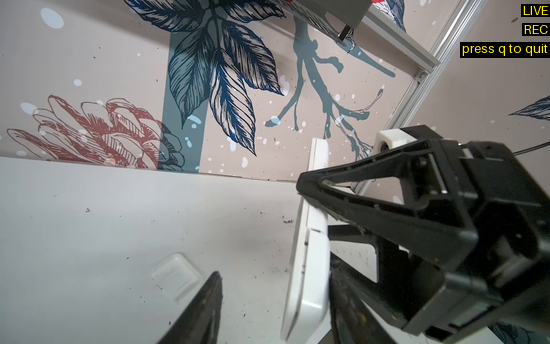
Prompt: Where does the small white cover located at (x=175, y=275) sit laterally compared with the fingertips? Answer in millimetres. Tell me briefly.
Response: Roughly 124 mm to the left.

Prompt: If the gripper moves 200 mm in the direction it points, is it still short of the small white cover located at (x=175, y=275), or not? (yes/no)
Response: No

